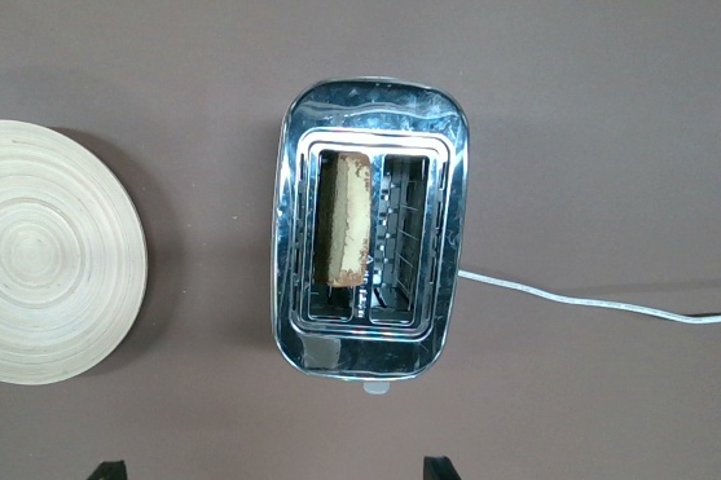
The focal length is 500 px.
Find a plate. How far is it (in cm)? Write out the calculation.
Pixel: (20, 243)
Opposite edges: (20, 122), (20, 383)
Apparent size = 383 - 122 = 261 px
Real size ~ 30.4 cm
Distance from the camera = focal length * real size / apparent size = 500 * 30.4 / 261 = 58.2 cm
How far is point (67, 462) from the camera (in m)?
0.657
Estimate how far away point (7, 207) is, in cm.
57.9
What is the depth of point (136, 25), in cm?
55.3
